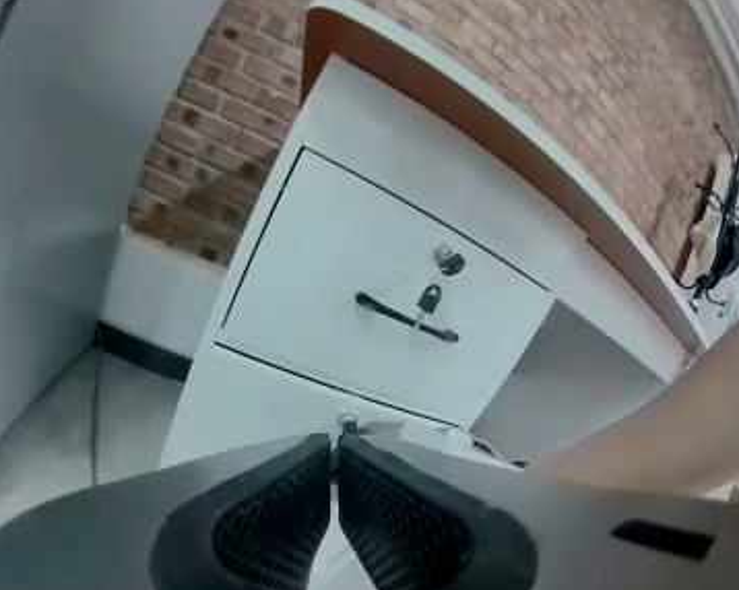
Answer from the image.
Q1. As seen in the photo, which lies farther from the camera: the drawer at [327, 275] or the point at [500, 380]?
A1. It would be the point at [500, 380].

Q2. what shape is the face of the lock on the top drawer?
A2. round

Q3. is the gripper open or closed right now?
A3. closed, or very nearly

Q4. Tell me how far into the scene the point at [418, 359] sits, measured from the camera.
A4. The depth is 12.3 inches.

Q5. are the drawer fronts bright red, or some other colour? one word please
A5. white

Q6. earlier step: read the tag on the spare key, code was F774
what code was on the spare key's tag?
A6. F774

Q7. Which is nearer in depth, the point at [267, 102] or the point at [523, 302]?
A7. The closer one is the point at [523, 302].

Q8. Between the drawer at [327, 275] and the point at [267, 102], what's the distance?
A8. It comes to 24.7 inches.

